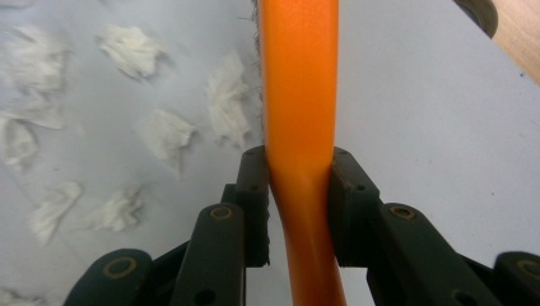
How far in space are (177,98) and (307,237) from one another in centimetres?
12.7

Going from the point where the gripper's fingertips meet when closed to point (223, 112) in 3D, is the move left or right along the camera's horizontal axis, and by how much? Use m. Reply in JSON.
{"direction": "left", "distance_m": 0.036}

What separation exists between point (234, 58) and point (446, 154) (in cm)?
14.8

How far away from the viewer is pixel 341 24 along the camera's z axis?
17.8cm

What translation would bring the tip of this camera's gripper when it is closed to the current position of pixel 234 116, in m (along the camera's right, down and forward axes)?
(-0.030, -0.031, 0.056)

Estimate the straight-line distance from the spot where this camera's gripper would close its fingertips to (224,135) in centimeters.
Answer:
7.2

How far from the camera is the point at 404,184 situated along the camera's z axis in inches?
6.83

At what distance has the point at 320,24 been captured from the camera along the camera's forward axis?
0.264 ft

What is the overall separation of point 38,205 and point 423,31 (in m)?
0.271

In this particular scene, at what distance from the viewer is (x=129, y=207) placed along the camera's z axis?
170mm

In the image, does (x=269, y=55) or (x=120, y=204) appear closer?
(x=269, y=55)

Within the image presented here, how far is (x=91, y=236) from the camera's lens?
0.173 meters

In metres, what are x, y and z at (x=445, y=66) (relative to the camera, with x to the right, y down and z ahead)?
(0.114, -0.056, 0.177)

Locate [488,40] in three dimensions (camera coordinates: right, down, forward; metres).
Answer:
(0.143, -0.074, 0.179)

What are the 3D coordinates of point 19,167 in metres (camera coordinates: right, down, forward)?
(-0.160, 0.009, 0.176)

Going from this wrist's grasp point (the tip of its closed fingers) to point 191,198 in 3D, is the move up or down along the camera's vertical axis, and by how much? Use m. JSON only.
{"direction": "down", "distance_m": 0.020}

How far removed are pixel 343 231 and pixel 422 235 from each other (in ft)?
0.071

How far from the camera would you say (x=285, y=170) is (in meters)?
0.092

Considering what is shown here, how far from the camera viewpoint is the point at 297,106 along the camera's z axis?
0.283ft

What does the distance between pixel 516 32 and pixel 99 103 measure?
30.3cm

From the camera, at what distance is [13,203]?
0.573 feet

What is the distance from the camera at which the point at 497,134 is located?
176 mm

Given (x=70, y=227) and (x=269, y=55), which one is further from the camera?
(x=70, y=227)

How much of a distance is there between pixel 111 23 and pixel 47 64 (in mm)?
48
